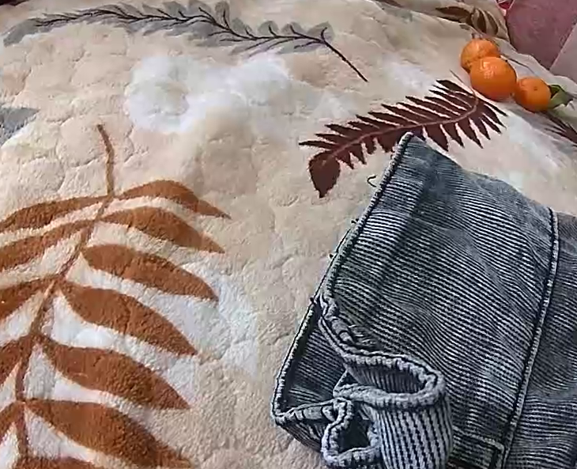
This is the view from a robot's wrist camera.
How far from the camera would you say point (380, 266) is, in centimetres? 13.9 centimetres
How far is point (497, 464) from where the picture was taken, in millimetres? 107 millimetres
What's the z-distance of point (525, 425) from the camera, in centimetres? 11.4 centimetres
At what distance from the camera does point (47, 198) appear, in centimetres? 16.1 centimetres
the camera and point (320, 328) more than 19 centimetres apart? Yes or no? no
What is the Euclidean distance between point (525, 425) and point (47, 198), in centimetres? 17.3 centimetres
